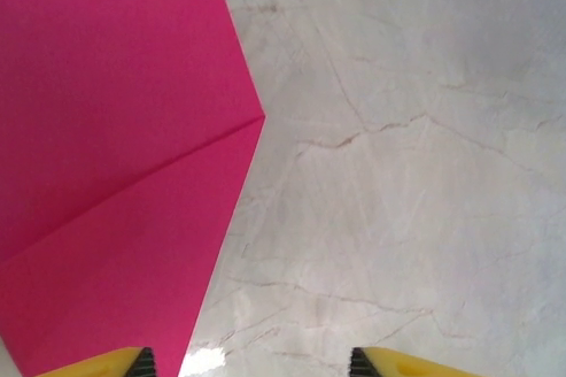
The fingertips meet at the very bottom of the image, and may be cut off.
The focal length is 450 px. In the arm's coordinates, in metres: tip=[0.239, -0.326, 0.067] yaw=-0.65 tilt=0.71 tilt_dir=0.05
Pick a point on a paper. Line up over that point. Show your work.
Paper: pixel (84, 130)
Going straight down, the gripper lands at: (161, 316)
Gap right in the image ≈ -0.022 m
Gap up in the image ≈ 0.054 m
Image right, in the arm's axes = (cos(yaw), sin(yaw)) = (cos(-0.65), sin(-0.65)) = (0.796, -0.605)
Image up, in the arm's axes = (-sin(yaw), cos(yaw)) = (0.605, 0.796)
Move = gap right × image right + gap up × image up = -0.022 × (0.796, -0.605) + 0.054 × (0.605, 0.796) = (0.015, 0.056) m
Goal = tip + move = (0.239, -0.326) + (0.015, 0.056) = (0.254, -0.270) m
Length of the move = √(0.015² + 0.056²) = 0.058 m
Lined up to begin with (within 0.02 m)? 0.058 ≥ 0.02, so no
